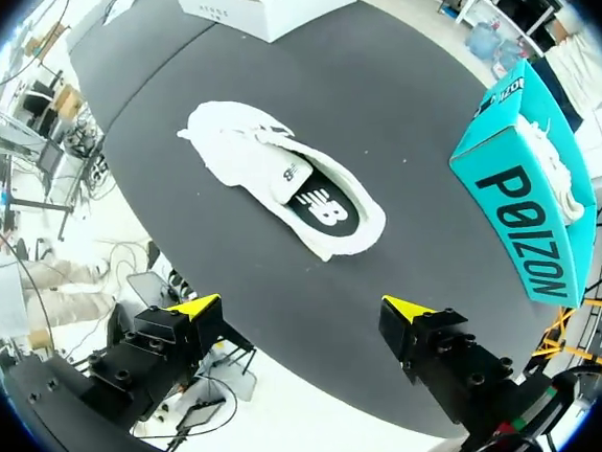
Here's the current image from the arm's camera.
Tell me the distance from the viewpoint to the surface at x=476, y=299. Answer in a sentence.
I'd say 28.3 cm.
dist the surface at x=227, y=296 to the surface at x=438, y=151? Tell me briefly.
About 39.8 cm, straight-line.
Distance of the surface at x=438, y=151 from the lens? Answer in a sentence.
I'd say 29.6 cm.
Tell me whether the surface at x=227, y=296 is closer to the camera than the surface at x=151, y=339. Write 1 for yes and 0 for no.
0
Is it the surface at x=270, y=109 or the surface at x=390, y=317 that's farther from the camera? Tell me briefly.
Looks like the surface at x=270, y=109.
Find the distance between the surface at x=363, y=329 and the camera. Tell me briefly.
Looks like 28.8 cm.
